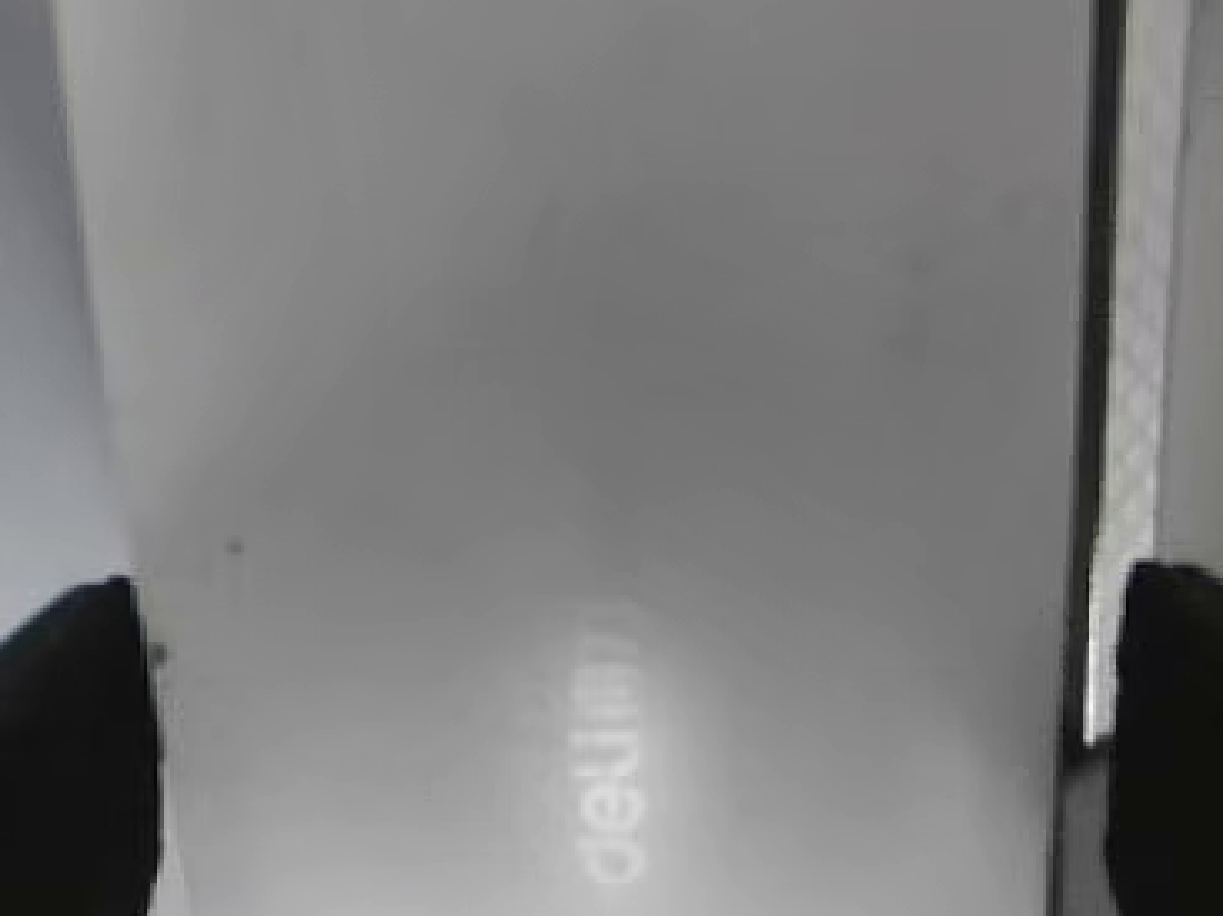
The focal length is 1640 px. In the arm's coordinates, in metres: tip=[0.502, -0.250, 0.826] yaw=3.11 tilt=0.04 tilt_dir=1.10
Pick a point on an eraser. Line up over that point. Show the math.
Eraser: pixel (623, 670)
Going straight down, the gripper lands at: (630, 683)
Gap right in the image ≈ 0.000 m
Gap up in the image ≈ 0.005 m
Image right, in the arm's axes = (cos(yaw), sin(yaw)) = (cos(3.11), sin(3.11)) = (-1.000, 0.032)
Image up, in the arm's axes = (-sin(yaw), cos(yaw)) = (-0.032, -1.000)
Move = gap right × image right + gap up × image up = 0.000 × (-1.000, 0.032) + 0.005 × (-0.032, -1.000) = (0.000, -0.005) m
New position = tip + move = (0.502, -0.250) + (0.000, -0.005) = (0.502, -0.255) m
Distance to move = √(0.000² + (-0.005)²) = 0.005 m
Lined up before moving (within 0.02 m)? 0.005 < 0.02, so yes
